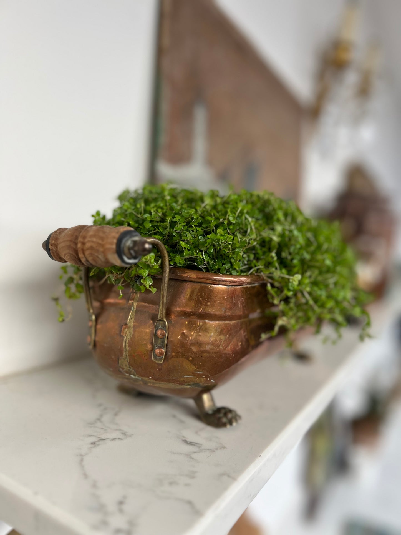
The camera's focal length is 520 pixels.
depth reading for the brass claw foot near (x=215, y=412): 47 cm
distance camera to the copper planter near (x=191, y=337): 42 cm
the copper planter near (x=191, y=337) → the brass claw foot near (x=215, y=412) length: 9 cm
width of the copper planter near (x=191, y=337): 15 cm
